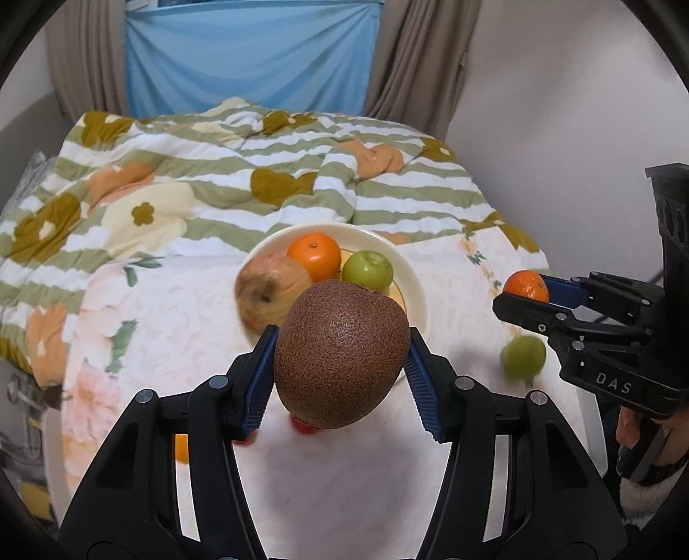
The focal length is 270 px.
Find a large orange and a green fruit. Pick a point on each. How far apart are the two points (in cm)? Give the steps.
Large orange: pixel (317, 251), depth ≈ 26.4 cm
Green fruit: pixel (369, 269), depth ≈ 25.7 cm
Offset in the image plane ≈ 5.4 cm
Depth offset = 26.4 − 25.7 = 0.7 cm
Distance = √(offset in the image plane² + depth offset²) = √(5.4² + 0.7²) = 5.4 cm
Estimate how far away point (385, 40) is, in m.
0.897
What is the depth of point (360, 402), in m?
0.087
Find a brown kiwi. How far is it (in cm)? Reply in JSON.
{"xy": [343, 339], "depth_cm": 8.9}
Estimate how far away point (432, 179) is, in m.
0.820
